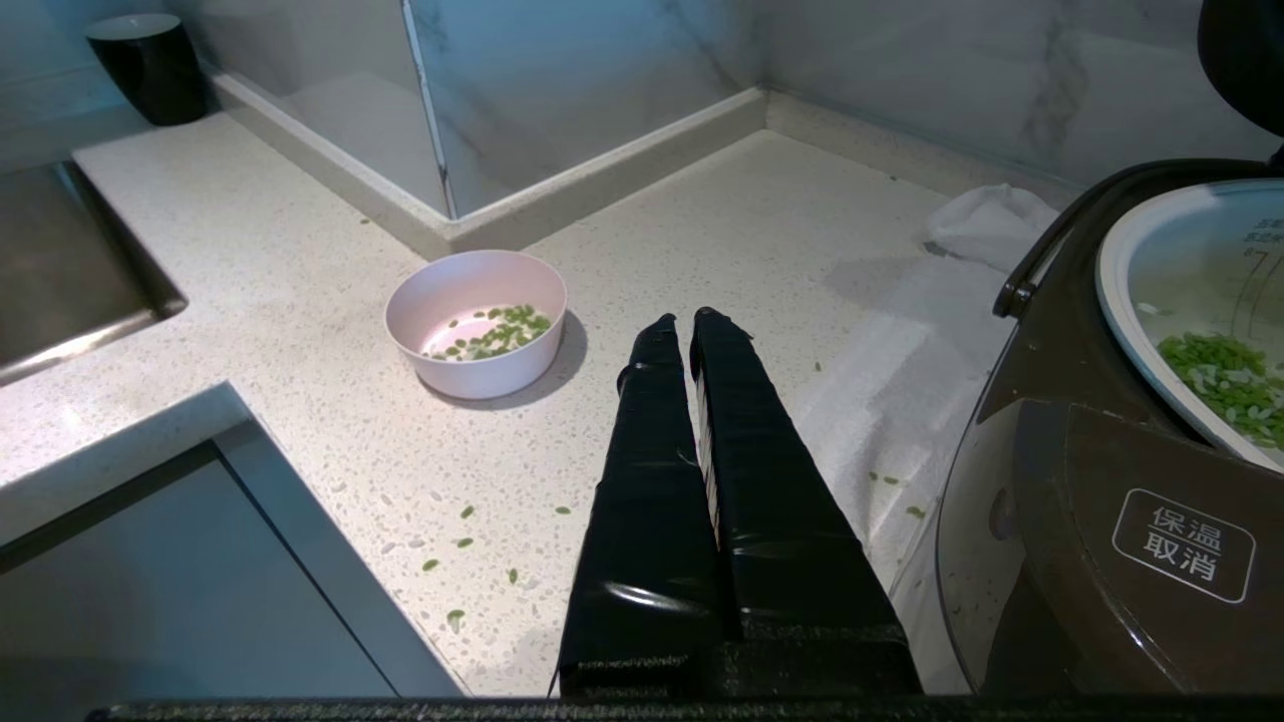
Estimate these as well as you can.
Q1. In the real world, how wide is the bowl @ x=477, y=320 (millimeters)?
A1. Best guess: 116 millimeters.

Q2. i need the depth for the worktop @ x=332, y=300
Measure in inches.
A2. Around 19.5 inches.

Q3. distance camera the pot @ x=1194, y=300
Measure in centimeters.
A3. It's roughly 29.7 centimeters from the lens.

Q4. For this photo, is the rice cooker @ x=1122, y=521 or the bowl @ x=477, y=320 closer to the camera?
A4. The closer one is the rice cooker.

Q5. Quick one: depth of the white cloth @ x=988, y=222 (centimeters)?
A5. Its depth is about 50.8 centimeters.

